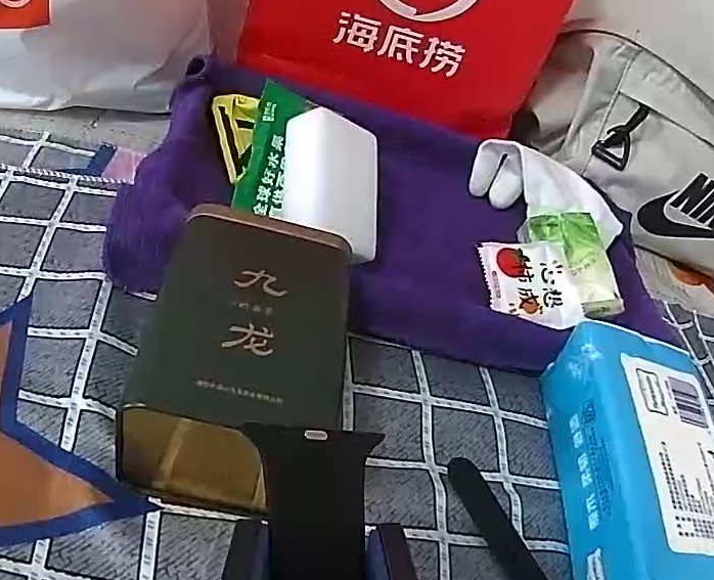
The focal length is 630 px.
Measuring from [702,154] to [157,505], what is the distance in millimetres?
515

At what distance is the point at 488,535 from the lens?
0.275 meters

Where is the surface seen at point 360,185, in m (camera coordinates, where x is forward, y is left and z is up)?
(0.355, -0.002, 0.059)

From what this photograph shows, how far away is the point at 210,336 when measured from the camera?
0.753ft

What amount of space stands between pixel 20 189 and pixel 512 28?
360 millimetres

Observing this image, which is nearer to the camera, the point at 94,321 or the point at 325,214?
the point at 94,321

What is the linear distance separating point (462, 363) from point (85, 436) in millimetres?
209

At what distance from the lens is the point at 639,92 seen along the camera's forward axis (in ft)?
1.583

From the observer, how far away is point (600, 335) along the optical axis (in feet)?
1.059

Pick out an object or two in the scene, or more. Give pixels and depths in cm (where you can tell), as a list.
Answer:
- purple towel tray (430,285)
- grey Nike pouch (685,173): 50.0 cm
- tissue pack (644,480): 25.8 cm
- white sponge block (327,183): 34.0 cm
- black watch strap (317,521): 11.4 cm
- dark green tin (240,337): 23.3 cm

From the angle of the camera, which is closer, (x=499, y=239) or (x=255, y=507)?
(x=255, y=507)

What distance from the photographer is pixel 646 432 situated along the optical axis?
28.1cm

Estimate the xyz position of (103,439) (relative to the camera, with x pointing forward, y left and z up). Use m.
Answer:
(0.246, 0.107, -0.061)

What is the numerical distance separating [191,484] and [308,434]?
129 millimetres

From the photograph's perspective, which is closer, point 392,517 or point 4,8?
point 392,517

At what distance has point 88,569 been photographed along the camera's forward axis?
0.207m

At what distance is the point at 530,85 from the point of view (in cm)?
47.6

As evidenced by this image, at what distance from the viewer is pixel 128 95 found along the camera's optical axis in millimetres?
404
